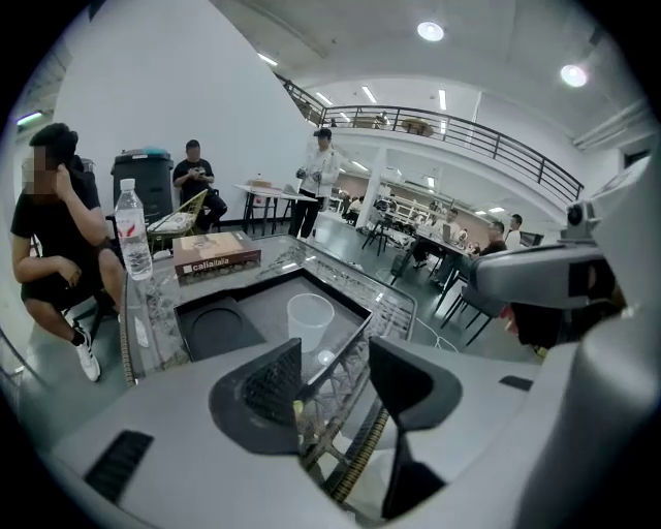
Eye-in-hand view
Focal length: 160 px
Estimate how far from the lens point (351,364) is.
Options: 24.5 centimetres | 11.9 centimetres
24.5 centimetres
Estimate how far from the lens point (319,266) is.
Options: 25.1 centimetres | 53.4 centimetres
53.4 centimetres
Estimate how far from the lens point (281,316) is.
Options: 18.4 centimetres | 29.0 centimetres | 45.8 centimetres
29.0 centimetres
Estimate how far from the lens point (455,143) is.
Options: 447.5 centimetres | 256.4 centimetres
256.4 centimetres
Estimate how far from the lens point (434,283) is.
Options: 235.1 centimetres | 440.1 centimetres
235.1 centimetres
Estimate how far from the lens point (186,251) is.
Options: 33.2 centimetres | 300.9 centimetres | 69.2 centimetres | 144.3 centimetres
33.2 centimetres
